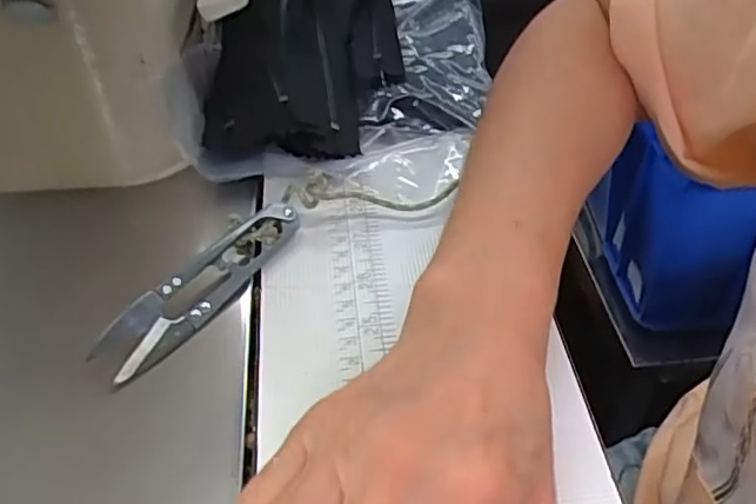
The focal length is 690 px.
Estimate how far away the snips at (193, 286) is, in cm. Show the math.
Endpoints: (110, 362), (297, 211)
Physical size ~ 9.7 cm
Size in the image = sqrt((297 - 110)**2 + (362 - 211)**2) = 240 px
Depth = focal length * physical size / size in the image = 690 * 9.7 / 240 = 27.9 cm
